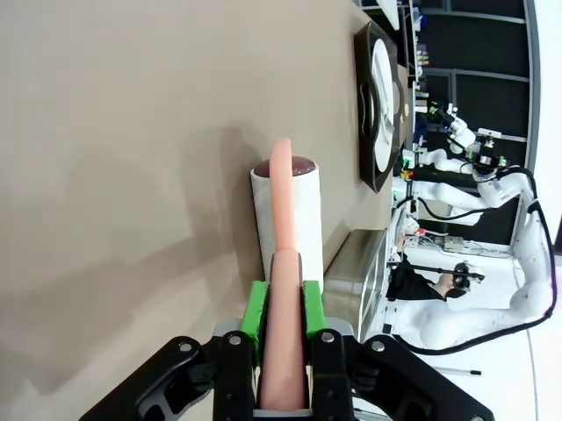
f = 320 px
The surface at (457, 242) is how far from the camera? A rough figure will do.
The z-distance from the camera to the surface at (457, 242) is 437 cm.
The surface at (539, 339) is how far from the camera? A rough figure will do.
The z-distance from the camera to the surface at (539, 339) is 242 cm.
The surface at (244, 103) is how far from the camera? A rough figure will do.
The z-distance from the camera to the surface at (244, 103) is 20 cm.
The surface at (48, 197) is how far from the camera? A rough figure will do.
The z-distance from the camera to the surface at (48, 197) is 9 cm.
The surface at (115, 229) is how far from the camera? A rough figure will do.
The z-distance from the camera to the surface at (115, 229) is 12 cm.
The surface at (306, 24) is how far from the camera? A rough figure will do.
The z-distance from the camera to the surface at (306, 24) is 28 cm.
